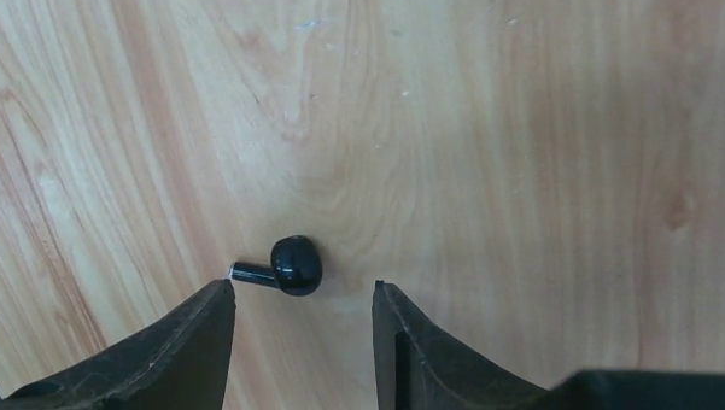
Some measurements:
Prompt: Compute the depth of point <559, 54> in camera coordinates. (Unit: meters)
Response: 0.132

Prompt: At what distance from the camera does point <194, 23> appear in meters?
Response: 0.141

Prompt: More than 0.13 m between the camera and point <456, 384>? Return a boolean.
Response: false

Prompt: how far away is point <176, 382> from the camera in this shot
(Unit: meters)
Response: 0.090

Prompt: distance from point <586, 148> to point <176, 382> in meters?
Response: 0.113

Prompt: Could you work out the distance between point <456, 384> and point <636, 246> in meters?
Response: 0.094

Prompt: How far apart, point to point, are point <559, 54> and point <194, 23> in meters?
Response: 0.095

